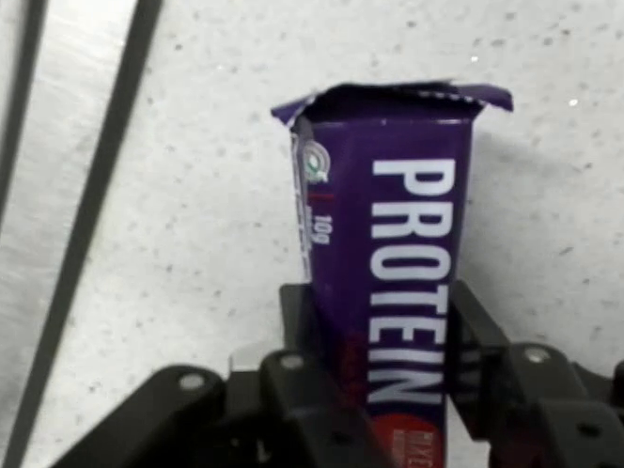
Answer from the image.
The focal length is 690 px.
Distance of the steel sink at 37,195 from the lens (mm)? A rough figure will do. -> 207
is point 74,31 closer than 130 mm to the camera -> no
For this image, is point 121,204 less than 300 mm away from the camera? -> yes
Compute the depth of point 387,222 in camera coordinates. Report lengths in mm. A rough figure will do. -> 142
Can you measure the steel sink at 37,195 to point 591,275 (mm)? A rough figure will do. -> 166
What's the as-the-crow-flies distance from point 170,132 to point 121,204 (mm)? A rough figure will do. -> 28
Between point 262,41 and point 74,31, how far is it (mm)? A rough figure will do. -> 55
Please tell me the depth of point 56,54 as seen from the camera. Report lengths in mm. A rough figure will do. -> 196
